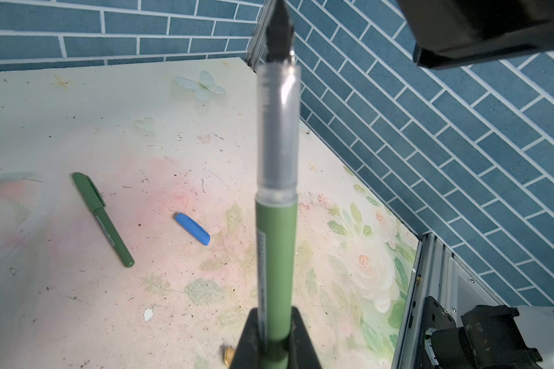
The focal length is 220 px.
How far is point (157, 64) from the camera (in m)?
0.493
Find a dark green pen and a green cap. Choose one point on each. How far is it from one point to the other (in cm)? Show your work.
Dark green pen: pixel (95, 203), depth ≈ 28.7 cm
Green cap: pixel (83, 183), depth ≈ 29.5 cm
Gap in the image plane ≈ 3.2 cm
Depth gap = 29.5 - 28.7 = 0.8 cm
Total distance = sqrt(gap in the image plane^2 + depth gap^2) = sqrt(3.2^2 + 0.8^2) = 3.3 cm
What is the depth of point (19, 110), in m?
0.314
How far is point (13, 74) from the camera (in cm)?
33.7
